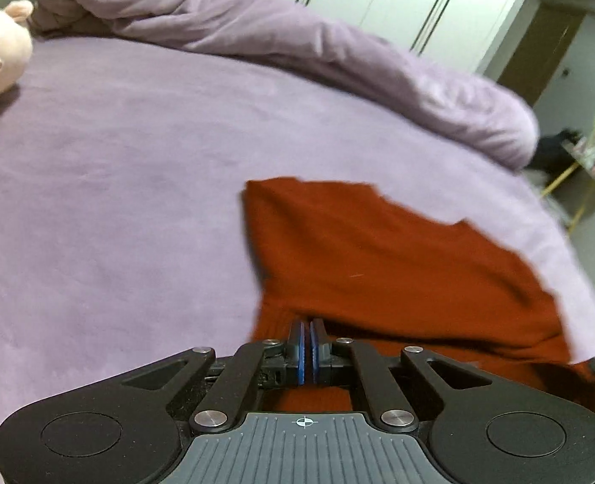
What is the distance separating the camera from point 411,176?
1.630 feet

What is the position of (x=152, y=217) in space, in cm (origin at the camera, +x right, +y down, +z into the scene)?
(-13.2, -2.3, 26.7)

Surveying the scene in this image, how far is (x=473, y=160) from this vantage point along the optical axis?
70.8 cm

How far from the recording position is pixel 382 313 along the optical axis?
25.0cm

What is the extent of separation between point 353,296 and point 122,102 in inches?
16.55

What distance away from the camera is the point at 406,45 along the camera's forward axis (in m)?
1.691

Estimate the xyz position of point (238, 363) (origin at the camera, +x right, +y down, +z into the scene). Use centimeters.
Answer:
(-1.7, 3.5, 8.8)

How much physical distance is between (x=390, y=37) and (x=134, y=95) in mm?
1873

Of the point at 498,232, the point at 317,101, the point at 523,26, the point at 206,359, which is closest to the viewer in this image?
the point at 206,359

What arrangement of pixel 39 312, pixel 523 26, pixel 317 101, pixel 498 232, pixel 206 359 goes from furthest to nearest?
pixel 523 26
pixel 317 101
pixel 498 232
pixel 39 312
pixel 206 359

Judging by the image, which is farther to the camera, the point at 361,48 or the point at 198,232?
the point at 361,48

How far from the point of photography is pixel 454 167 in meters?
0.612

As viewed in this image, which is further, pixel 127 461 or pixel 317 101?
pixel 317 101

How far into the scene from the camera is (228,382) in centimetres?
7.6

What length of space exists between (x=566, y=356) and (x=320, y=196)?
0.371 meters

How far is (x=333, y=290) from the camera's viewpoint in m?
0.257

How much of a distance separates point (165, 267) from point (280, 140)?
272 mm

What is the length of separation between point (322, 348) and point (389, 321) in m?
0.152

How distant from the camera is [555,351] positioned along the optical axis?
0.277 meters

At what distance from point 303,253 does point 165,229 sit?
0.125m

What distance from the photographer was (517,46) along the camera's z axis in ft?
8.461

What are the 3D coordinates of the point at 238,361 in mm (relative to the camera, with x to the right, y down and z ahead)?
(-18, 36, 89)

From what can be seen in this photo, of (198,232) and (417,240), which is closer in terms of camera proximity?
(198,232)
